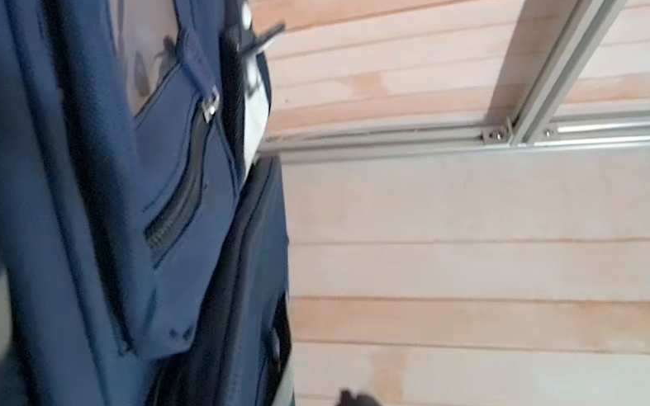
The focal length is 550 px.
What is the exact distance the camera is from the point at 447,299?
86.8 centimetres

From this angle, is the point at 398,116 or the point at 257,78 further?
the point at 398,116

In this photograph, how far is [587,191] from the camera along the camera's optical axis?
900 millimetres

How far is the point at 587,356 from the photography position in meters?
0.85

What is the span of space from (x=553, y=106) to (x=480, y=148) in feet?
0.45

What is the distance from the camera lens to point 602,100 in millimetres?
866

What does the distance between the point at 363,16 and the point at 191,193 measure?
0.49 metres

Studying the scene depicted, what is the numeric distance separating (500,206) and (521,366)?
0.632 ft

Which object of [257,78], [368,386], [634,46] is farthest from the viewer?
[368,386]

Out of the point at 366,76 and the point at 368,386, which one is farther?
the point at 368,386

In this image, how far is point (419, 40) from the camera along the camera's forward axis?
0.69 meters

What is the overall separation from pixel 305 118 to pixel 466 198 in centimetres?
24.7

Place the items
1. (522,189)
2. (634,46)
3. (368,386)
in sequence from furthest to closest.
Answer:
(522,189) > (368,386) > (634,46)

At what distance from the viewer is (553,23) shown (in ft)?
2.28

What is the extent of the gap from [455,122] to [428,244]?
0.17 metres

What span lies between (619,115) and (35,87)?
0.91 metres

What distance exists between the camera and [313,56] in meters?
0.69

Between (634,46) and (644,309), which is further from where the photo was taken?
(644,309)

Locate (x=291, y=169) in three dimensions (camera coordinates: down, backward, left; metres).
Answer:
(-0.050, -0.918, 0.059)

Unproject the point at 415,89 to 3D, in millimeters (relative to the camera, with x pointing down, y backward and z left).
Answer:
(-144, -800, -110)

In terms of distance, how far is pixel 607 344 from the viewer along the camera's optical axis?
0.86 metres

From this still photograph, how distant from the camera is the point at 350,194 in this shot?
905 millimetres

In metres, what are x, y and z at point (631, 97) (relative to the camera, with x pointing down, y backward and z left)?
(-0.137, -0.861, -0.372)
